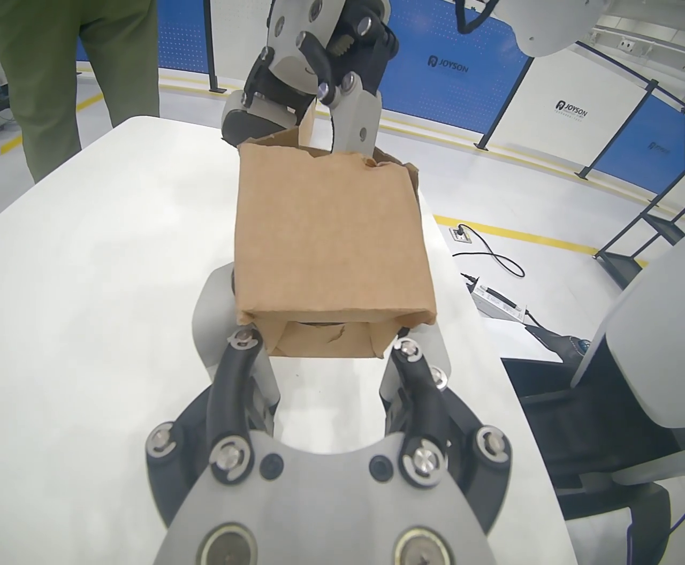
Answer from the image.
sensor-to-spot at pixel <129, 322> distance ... 22.3 centimeters
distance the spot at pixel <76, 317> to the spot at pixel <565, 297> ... 197.8 centimeters
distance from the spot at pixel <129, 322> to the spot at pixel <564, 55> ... 382.5 centimeters
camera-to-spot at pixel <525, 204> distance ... 208.3 centimeters
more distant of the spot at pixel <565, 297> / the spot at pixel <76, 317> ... The spot at pixel <565, 297>
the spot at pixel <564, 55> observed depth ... 213.3 centimeters
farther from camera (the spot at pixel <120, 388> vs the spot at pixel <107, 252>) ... The spot at pixel <107, 252>
